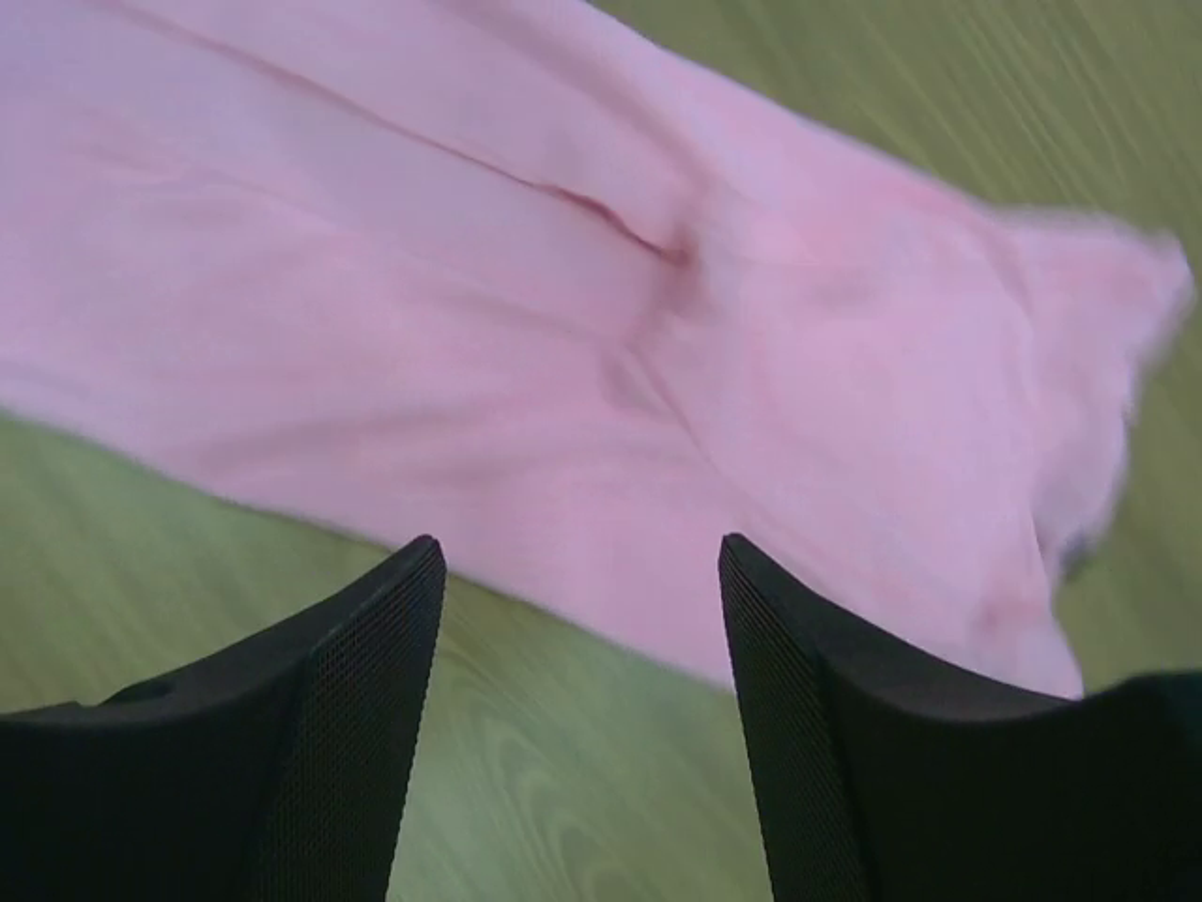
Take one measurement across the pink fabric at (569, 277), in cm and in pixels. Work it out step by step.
Real size ≈ 22.9 cm
Endpoints: (460, 569), (656, 47)
Size in the image = √((656 - 460)² + (569 - 47)²) = 558 px
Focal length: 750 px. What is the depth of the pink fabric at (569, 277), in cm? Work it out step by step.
Depth = focal length × real size / size in the image = 750 × 22.9 / 558 = 30.8 cm
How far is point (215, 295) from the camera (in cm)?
27.5
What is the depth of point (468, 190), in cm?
29.3
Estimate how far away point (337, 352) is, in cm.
28.2
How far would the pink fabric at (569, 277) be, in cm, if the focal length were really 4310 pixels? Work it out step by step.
Depth = focal length × real size / size in the image = 4310 × 22.9 / 558 = 176.9 cm
